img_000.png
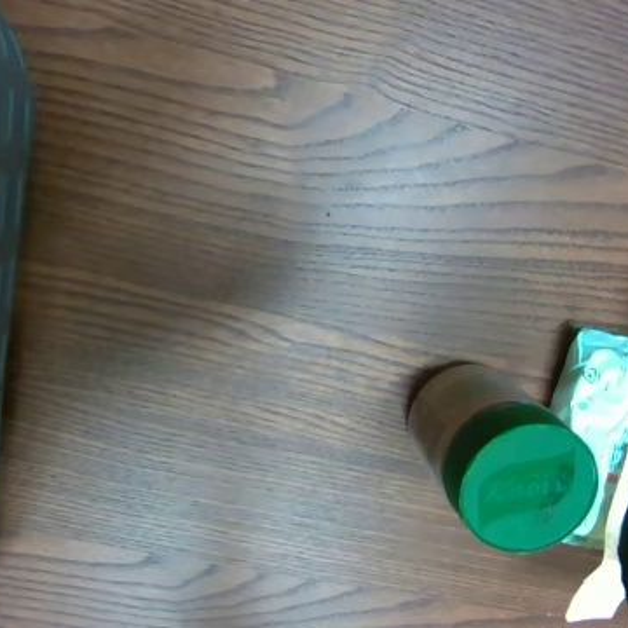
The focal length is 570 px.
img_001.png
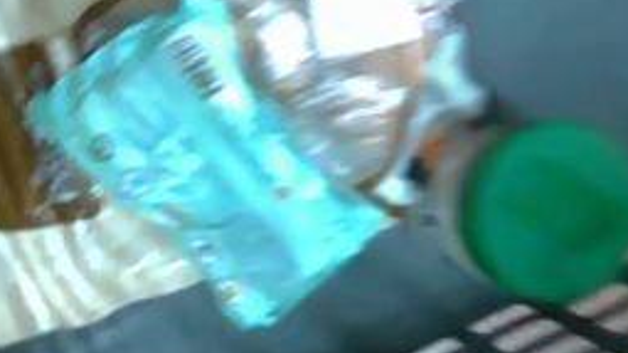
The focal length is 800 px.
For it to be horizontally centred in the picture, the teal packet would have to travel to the right.
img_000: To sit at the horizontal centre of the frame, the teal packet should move left.
